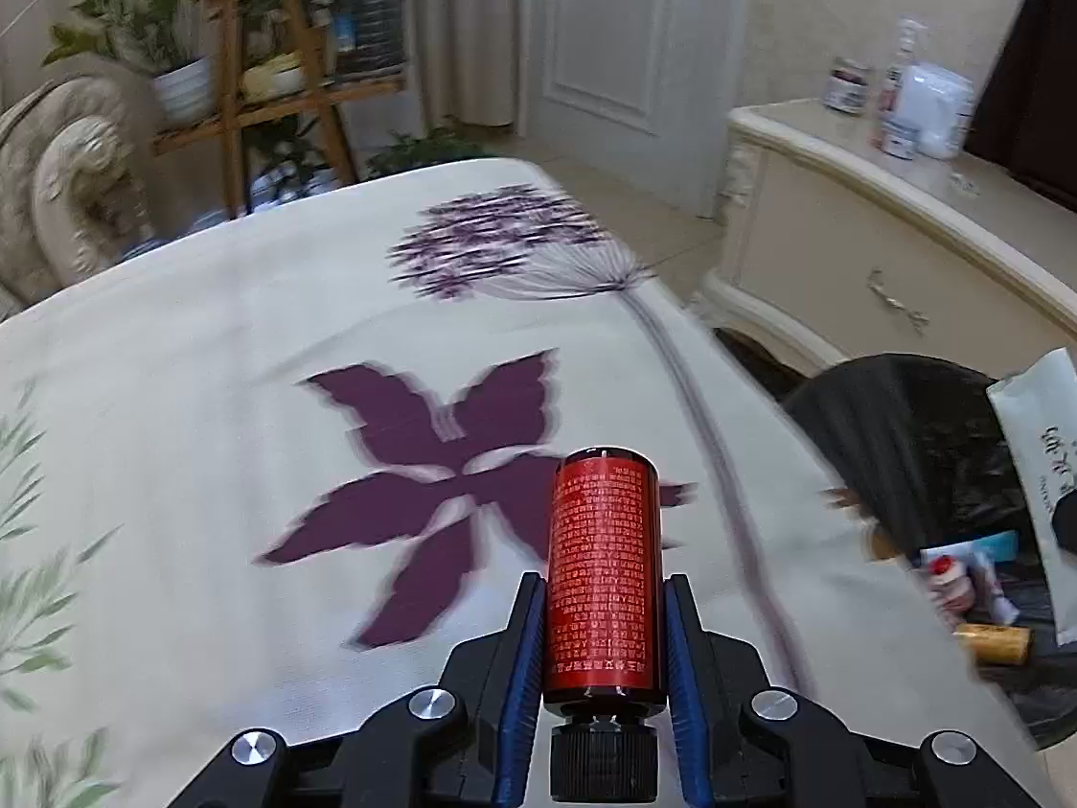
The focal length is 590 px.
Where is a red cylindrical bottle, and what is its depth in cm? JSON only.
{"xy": [603, 679], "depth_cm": 9.7}
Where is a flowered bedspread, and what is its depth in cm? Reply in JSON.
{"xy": [230, 484], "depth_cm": 17.9}
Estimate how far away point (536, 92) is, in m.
1.83
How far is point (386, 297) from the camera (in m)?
0.25
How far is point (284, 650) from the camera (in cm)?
14.5
